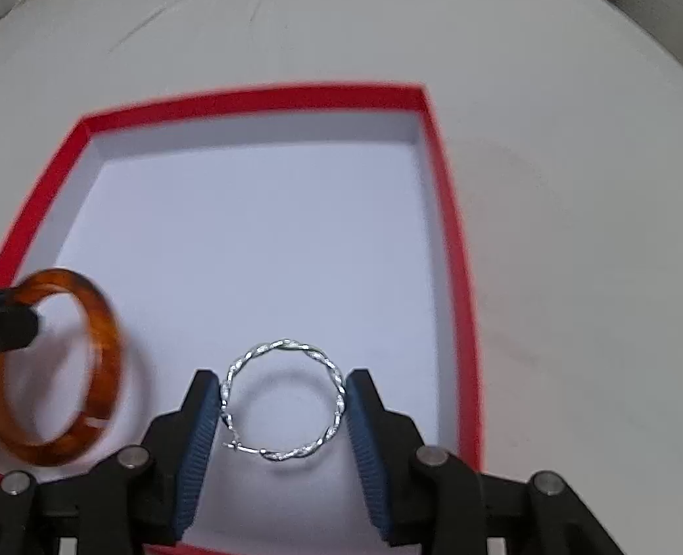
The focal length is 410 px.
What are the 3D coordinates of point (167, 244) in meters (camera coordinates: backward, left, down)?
(-0.181, 0.083, -0.016)

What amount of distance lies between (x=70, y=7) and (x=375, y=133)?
2.781 feet

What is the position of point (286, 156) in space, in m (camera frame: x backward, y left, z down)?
(-0.208, 0.028, -0.065)

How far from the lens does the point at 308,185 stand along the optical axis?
0.645ft

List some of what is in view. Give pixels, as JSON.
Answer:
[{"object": "twisted silver hoop", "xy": [284, 403]}]

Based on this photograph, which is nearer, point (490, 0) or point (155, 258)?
point (155, 258)

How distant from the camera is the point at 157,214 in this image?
0.192 meters

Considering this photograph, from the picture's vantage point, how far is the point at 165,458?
7.5 centimetres

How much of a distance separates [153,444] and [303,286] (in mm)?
98

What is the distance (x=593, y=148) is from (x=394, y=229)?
163mm

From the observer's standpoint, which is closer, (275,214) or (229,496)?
(229,496)

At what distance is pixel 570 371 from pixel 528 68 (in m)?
0.256

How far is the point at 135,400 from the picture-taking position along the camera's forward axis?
14.0 centimetres

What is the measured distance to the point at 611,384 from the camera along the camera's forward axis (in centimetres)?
13.8

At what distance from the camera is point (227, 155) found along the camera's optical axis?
0.693 feet

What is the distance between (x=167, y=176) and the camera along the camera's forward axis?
0.206 metres

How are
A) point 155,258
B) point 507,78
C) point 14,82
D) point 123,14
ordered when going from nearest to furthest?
1. point 155,258
2. point 507,78
3. point 14,82
4. point 123,14

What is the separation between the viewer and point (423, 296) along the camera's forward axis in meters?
0.161
